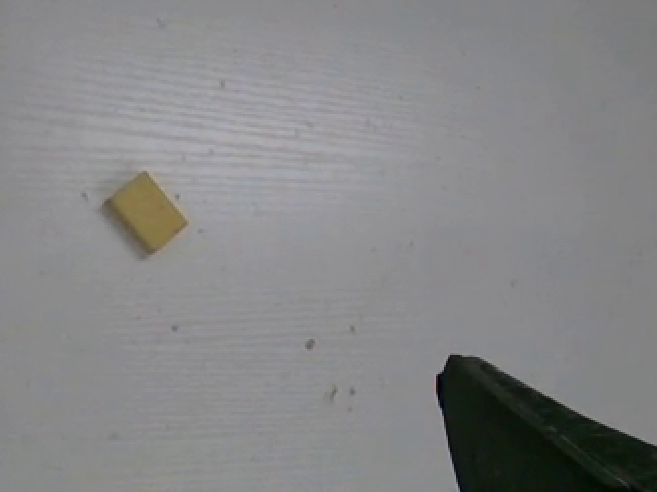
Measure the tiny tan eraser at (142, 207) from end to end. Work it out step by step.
True size: about 3.2 cm
Opposite edges: (124, 185), (169, 238)
Size in pixels = sqrt((169 - 124)^2 + (238 - 185)^2) = 70 px
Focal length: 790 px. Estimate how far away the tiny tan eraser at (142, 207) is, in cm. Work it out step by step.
Depth = focal length * true size / size in pixels = 790 * 3.2 / 70 = 36.1 cm
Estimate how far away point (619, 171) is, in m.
0.468
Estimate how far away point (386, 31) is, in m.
0.420
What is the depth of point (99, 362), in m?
0.356
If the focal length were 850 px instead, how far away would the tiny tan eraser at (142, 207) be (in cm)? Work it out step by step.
Depth = focal length * true size / size in pixels = 850 * 3.2 / 70 = 38.9 cm
